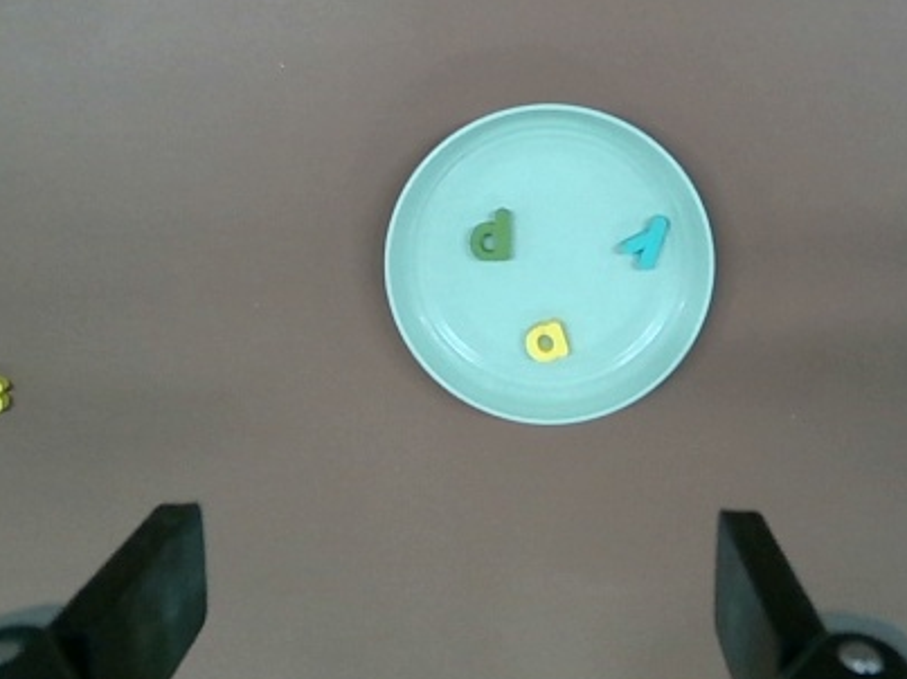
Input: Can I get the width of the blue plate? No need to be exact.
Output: 0.20 meters.
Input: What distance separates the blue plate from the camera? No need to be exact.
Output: 0.54 meters.
